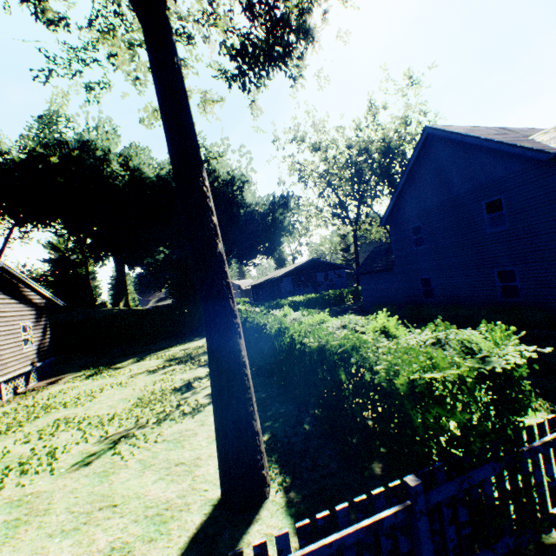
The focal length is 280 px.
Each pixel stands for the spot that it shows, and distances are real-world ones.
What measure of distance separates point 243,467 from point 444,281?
16.9 m

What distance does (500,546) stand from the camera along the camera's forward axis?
295 cm

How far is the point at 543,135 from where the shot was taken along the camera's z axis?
13.4 m

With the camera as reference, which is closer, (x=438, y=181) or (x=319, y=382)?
(x=319, y=382)

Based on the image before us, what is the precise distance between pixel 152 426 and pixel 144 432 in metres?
0.32

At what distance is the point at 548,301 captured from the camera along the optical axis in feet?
40.0

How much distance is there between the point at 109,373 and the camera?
15.8m

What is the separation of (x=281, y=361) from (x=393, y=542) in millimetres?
5638

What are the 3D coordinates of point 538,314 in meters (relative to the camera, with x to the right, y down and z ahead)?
(10.81, 1.53, 11.55)

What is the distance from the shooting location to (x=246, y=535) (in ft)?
12.7

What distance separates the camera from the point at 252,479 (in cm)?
437

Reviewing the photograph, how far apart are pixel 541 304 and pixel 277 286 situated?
29562 mm

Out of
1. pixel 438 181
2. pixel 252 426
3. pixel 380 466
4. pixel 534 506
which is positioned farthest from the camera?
pixel 438 181

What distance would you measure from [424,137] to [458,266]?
7.83 metres

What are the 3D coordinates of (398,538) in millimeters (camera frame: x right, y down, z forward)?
(1155, 2497, 2668)

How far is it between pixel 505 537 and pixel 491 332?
220 cm

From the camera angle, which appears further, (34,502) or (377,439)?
(34,502)

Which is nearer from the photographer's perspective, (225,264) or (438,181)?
(225,264)

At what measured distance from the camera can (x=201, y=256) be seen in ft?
15.0

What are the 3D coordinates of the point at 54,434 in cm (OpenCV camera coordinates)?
(-662, 464, 823)

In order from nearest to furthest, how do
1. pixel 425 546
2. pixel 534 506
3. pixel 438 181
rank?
1. pixel 425 546
2. pixel 534 506
3. pixel 438 181

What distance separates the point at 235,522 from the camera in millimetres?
4129

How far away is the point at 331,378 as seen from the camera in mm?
5391
